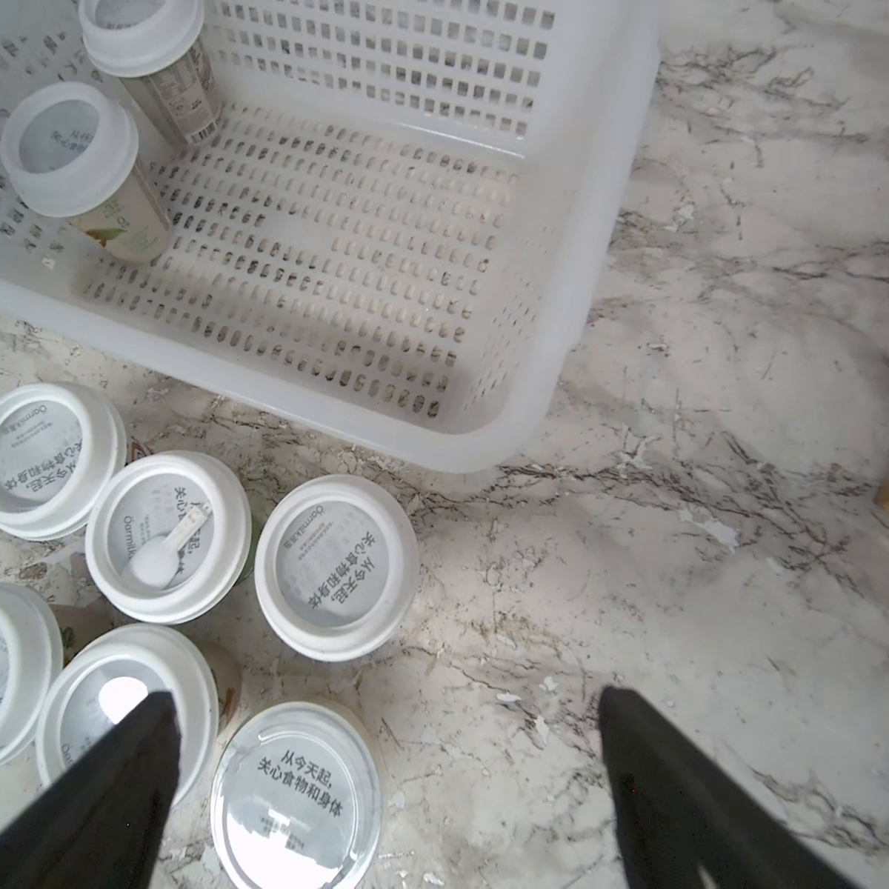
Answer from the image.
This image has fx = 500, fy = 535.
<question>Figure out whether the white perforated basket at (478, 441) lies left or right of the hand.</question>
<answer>Right.</answer>
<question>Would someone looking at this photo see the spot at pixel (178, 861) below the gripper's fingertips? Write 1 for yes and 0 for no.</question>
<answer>1.</answer>
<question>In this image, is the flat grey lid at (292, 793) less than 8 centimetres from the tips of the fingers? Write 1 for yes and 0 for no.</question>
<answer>0</answer>
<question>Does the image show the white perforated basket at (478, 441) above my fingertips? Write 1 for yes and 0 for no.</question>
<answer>1.</answer>
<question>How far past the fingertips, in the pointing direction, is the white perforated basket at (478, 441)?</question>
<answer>About 10.4 centimetres.</answer>
